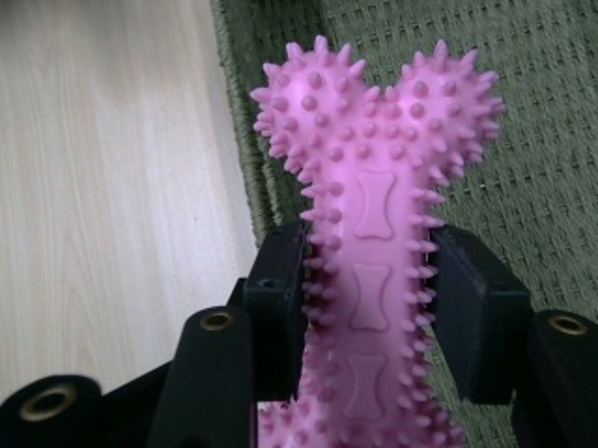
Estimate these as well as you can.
Input: What distance separates the spot at (85,256) from the camera? A rough figure will do.
Output: about 313 millimeters
Input: Is the spot at (101,103) nearer to the point the photo was taken from than the spot at (458,140)?
Output: no
Input: Which has the larger distance to the camera, the spot at (337,322) or the spot at (94,322)?
Output: the spot at (94,322)
Input: Compute the depth of the spot at (133,137) in camera coordinates. A rough figure will do.
Output: about 325 millimeters
Input: Distance, the spot at (85,256) to the spot at (458,140)? A rough figure will do.
Output: about 303 millimeters
Input: Compute the depth of the spot at (182,64) in camera coordinates. A rough figure will do.
Output: about 330 millimeters
Input: How far is the spot at (94,322) to the spot at (133,137)? A rough figure will do.
Output: about 142 millimeters
